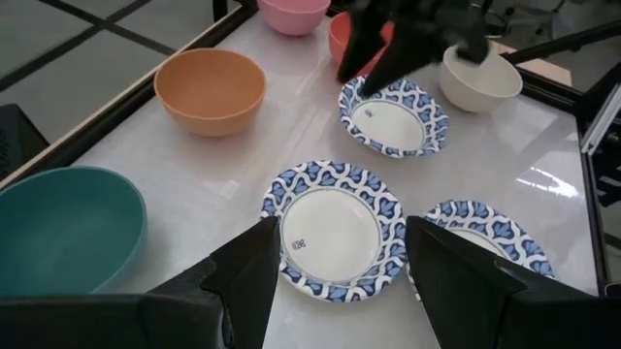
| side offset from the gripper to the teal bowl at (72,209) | left 0.28 meters |
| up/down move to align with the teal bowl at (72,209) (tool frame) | down 0.10 meters |
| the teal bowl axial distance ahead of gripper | 0.22 meters |
